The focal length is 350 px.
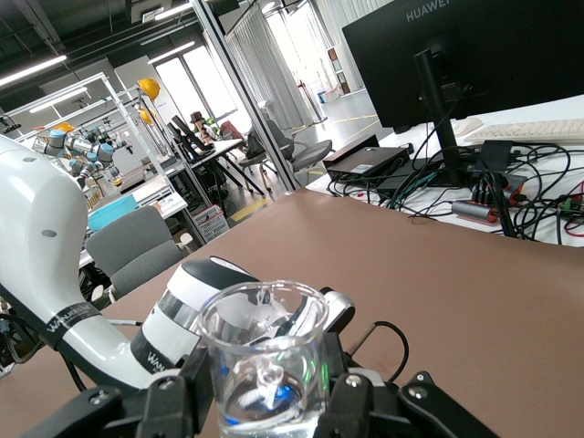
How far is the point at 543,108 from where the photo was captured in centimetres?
104.2

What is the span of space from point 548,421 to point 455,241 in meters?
0.364

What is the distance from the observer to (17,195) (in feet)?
1.044

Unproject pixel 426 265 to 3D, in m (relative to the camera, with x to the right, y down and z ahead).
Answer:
(0.244, 0.084, 0.651)

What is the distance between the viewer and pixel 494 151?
846 mm

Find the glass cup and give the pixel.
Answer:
(265, 360)

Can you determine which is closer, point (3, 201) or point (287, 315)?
point (287, 315)

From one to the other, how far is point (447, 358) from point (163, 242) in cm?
184.3

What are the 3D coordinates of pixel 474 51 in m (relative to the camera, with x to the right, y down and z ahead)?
(0.391, -0.368, 0.762)

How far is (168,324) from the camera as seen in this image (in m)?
0.273

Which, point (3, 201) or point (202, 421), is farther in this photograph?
point (3, 201)

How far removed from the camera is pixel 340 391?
0.359ft

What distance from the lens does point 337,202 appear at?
1105 millimetres

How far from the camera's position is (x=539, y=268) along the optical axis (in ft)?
1.730

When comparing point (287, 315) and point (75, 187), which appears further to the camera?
point (75, 187)

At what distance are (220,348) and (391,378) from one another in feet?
1.367

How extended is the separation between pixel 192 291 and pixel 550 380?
402mm

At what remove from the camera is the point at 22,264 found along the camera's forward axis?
12.43 inches
